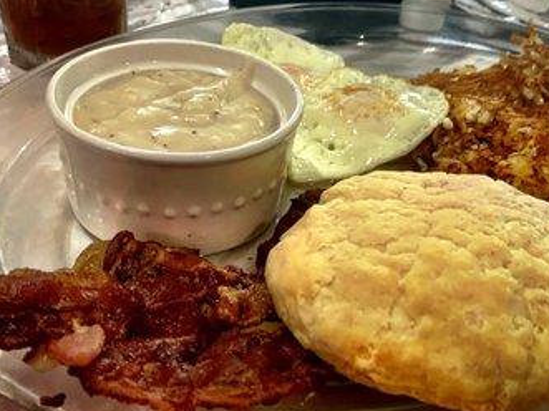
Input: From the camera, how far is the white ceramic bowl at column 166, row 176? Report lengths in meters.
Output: Roughly 0.397 m
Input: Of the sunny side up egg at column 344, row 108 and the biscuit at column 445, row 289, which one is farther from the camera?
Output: The sunny side up egg
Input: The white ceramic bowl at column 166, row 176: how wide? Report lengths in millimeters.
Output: Roughly 79 mm
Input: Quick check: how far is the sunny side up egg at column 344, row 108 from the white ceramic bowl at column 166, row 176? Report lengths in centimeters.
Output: Roughly 10.4 cm
